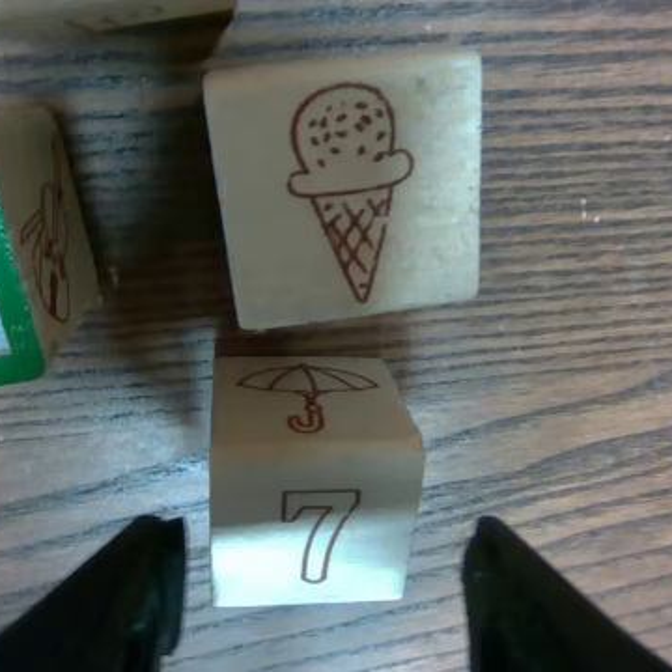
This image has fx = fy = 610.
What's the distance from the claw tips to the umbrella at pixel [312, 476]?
1.8 centimeters.
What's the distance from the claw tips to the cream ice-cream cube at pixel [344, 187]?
5.8 centimeters.
